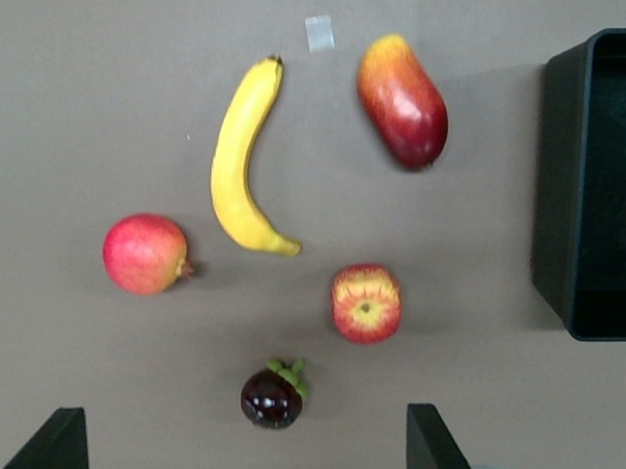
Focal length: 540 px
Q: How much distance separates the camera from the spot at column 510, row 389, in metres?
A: 0.567 metres
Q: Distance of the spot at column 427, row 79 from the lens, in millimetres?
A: 482 millimetres
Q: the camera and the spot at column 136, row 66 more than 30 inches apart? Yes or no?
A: no
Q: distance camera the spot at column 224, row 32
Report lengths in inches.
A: 20.1 inches
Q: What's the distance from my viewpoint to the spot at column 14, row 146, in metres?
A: 0.534 metres
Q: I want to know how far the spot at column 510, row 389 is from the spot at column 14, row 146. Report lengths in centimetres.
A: 56.4 centimetres
